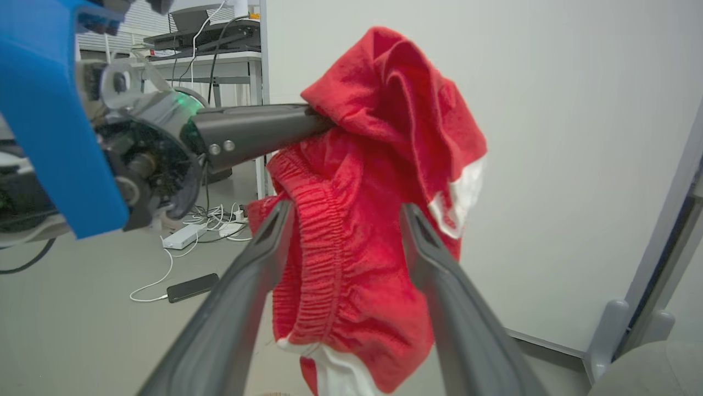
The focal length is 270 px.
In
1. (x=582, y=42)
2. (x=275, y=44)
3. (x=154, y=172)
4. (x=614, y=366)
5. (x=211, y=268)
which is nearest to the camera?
(x=154, y=172)

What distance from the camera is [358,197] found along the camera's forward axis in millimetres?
129

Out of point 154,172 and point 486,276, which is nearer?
point 154,172

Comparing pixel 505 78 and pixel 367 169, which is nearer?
pixel 367 169

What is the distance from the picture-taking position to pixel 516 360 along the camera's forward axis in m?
0.05

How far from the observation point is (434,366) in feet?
2.19

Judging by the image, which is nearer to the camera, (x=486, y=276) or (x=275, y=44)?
(x=486, y=276)

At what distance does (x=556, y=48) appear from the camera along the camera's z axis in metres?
0.49

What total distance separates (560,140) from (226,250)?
1201 mm

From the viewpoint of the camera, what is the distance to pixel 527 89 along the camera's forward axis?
1.750 ft

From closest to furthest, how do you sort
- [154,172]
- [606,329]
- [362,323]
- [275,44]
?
[154,172]
[362,323]
[606,329]
[275,44]

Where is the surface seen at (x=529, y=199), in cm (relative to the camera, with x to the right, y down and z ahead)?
(39.9, 0.6, 58.7)

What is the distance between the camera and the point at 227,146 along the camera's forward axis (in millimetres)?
115

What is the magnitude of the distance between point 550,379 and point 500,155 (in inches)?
22.35

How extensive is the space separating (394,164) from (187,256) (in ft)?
4.02

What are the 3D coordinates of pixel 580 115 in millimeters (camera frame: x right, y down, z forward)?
(449, -158, 505)

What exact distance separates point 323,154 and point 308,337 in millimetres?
89

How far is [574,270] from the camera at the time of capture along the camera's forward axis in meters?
0.58

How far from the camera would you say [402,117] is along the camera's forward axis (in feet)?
0.39

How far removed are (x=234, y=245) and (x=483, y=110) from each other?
109.2cm

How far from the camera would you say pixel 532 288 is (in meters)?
0.64

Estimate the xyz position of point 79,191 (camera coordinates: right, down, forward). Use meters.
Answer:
(-0.083, -0.002, 0.080)

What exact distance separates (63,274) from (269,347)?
92.1cm
